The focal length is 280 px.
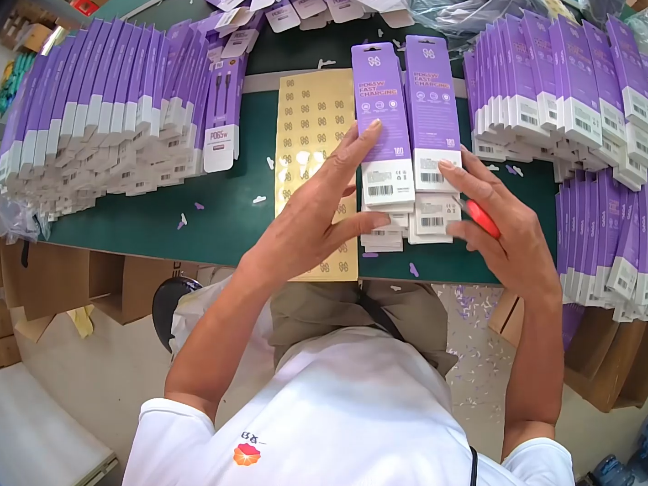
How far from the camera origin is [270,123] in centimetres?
41.7

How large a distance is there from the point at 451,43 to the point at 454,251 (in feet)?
1.215

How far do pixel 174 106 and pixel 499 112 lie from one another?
45.1cm

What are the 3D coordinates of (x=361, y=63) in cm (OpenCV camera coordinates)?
(3.7, -20.8, 27.2)

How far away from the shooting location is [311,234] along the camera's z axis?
27.7cm

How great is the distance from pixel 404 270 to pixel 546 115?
0.287 m

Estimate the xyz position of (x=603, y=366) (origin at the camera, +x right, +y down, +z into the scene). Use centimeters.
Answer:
(110.7, 49.9, 60.4)

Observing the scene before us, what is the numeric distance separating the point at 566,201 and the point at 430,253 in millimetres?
246

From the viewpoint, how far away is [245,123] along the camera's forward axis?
1.406 feet

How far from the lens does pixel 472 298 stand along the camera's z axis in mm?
1067

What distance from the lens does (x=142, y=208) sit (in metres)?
0.460

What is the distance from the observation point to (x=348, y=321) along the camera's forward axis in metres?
0.531

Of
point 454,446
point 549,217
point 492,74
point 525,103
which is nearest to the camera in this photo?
point 454,446

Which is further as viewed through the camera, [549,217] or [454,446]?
[549,217]

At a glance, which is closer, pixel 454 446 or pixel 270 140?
pixel 454 446

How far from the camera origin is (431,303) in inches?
19.72

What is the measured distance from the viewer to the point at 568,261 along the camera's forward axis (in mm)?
302

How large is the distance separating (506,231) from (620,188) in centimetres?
25.9

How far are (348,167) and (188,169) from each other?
290mm

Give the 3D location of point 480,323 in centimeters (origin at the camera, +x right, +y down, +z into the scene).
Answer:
(67.6, 35.1, 105.0)

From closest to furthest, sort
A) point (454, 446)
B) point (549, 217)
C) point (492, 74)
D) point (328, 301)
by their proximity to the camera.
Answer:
point (454, 446), point (492, 74), point (549, 217), point (328, 301)

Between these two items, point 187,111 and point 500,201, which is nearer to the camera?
point 500,201

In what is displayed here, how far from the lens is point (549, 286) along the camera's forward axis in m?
0.221
